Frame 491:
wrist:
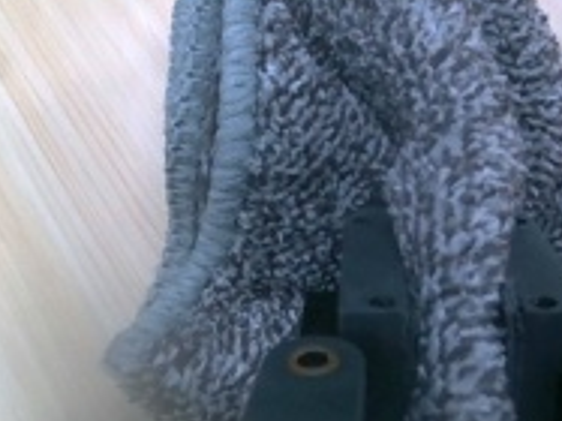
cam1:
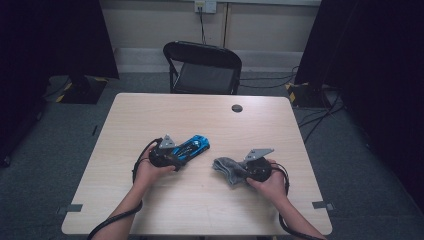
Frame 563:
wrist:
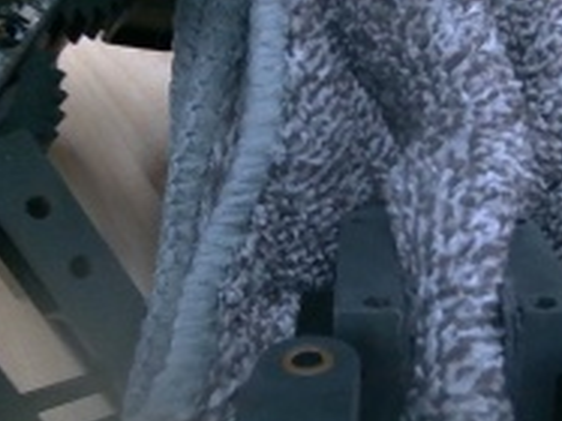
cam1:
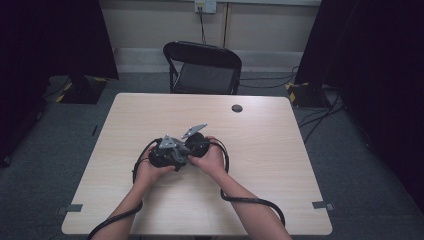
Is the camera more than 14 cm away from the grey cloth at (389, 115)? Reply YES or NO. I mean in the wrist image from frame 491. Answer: NO
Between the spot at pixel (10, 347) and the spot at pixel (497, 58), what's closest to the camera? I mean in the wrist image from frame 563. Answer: That's the spot at pixel (497, 58).
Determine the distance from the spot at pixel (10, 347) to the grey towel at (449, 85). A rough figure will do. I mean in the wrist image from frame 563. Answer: The distance is about 12 cm.
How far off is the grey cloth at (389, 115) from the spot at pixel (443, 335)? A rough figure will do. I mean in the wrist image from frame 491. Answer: The distance is about 3 cm.
